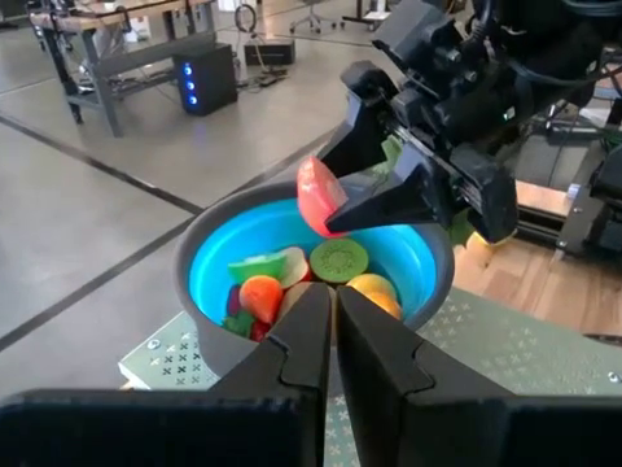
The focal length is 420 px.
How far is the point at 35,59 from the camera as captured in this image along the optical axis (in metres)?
4.984

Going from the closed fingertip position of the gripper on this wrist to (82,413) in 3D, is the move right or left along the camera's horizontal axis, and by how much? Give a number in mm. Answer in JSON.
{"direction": "left", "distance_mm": 24}

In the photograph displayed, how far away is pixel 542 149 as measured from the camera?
2488 mm

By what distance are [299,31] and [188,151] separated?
3.394 m

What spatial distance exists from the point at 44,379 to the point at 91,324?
0.270 metres

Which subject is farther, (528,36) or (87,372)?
(87,372)

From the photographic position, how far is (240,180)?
2656mm

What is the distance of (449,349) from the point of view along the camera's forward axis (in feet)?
1.064

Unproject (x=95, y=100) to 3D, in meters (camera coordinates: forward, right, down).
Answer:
(3.332, -1.760, -1.083)

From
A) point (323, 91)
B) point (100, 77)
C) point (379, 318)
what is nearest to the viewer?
point (379, 318)

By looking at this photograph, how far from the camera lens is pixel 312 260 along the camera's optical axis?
1.191 feet

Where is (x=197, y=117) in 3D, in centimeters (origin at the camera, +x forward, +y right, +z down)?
(355.0, -97.2, -99.1)

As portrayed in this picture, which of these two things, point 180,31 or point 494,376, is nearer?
point 494,376

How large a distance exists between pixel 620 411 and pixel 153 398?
1.53 inches

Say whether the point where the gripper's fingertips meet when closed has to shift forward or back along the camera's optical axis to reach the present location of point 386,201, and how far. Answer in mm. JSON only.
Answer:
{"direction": "forward", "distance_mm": 159}

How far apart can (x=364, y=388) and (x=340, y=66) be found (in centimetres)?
491.9

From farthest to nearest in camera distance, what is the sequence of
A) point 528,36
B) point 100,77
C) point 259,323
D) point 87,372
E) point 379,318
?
1. point 100,77
2. point 87,372
3. point 259,323
4. point 528,36
5. point 379,318

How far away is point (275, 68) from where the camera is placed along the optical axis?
4.622 m

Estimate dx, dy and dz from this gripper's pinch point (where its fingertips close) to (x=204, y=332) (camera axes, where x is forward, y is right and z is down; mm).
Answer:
(128, -66, 37)

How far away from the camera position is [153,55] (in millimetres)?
3304

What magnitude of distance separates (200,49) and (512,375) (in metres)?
3.682

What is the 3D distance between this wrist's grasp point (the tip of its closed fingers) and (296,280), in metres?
0.224

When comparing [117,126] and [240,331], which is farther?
[117,126]

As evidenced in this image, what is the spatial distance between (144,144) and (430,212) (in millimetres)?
3226

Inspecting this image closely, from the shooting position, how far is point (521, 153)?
2453mm

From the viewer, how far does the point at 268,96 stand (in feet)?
12.855

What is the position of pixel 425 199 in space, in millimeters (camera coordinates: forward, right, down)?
(271, 73, -22)
